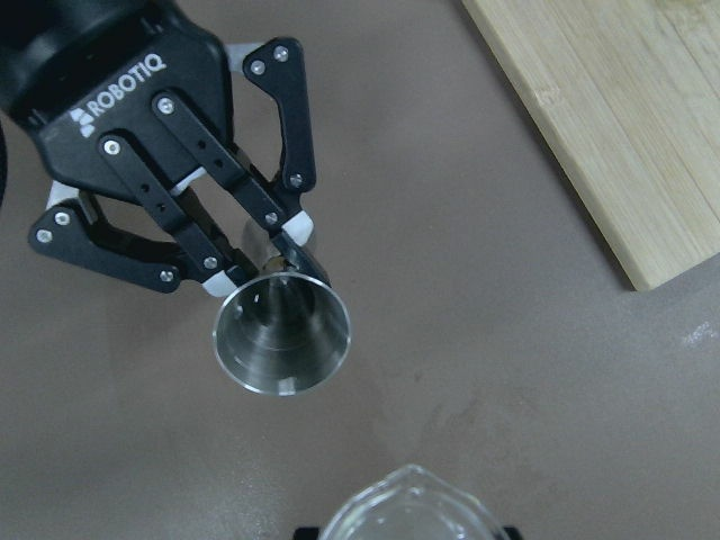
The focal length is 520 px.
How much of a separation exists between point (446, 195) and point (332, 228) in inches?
3.26

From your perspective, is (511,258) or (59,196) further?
(511,258)

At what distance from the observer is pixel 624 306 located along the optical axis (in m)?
0.353

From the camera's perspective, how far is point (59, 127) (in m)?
0.168

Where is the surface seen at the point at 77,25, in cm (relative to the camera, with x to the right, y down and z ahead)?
(-8.0, -6.9, 14.6)

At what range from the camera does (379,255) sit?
35.9 centimetres

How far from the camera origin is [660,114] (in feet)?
1.143

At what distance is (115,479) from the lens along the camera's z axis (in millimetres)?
347

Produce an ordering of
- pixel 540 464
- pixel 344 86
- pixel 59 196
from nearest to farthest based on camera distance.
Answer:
1. pixel 59 196
2. pixel 540 464
3. pixel 344 86

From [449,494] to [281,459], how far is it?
113mm

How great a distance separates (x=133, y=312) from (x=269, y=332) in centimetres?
19.4

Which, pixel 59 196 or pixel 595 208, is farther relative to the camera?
pixel 595 208

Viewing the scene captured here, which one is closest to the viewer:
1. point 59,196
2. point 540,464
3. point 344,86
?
point 59,196

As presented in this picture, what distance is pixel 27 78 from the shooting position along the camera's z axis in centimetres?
14.9

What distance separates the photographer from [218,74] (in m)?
0.170

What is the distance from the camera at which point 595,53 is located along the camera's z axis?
354 millimetres

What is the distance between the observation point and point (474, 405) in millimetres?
348

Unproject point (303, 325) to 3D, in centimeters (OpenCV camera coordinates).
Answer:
(-2.3, 2.3, 21.0)

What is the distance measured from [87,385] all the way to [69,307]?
0.181ft

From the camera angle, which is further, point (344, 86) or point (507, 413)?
point (344, 86)

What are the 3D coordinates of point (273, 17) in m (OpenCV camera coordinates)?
(-0.064, -0.183, 0.380)

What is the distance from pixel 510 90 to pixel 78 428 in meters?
0.379

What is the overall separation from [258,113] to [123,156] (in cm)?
21.3
